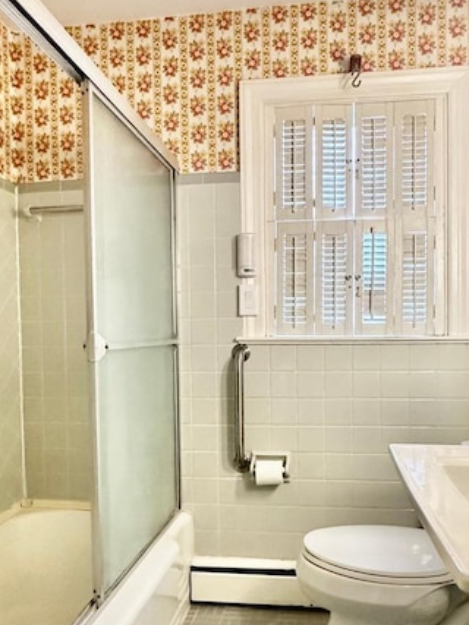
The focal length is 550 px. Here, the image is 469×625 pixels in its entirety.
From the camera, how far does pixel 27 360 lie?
2.35 meters

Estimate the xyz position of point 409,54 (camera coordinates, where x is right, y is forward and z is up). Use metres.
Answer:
(0.71, 2.24, 1.02)

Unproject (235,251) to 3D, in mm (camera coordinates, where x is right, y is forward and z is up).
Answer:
(9, 2331, 250)

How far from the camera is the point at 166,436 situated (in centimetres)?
220

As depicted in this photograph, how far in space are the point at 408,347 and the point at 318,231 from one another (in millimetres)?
601

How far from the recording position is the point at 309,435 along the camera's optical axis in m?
2.24

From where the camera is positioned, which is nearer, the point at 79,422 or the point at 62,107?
the point at 79,422

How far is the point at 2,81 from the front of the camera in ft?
7.96

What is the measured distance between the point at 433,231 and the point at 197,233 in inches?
38.5

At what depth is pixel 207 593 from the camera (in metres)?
2.23

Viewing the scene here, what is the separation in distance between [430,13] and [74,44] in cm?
147

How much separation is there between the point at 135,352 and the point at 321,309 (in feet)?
2.67

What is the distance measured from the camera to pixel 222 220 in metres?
2.36

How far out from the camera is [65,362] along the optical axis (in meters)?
2.25

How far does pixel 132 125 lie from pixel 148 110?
57cm

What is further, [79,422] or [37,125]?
[37,125]

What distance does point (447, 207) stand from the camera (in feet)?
7.26

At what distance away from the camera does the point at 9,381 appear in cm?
227

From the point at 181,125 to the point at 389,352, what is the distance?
4.26 ft

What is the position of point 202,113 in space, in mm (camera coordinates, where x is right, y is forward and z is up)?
(-126, 2397, 833)
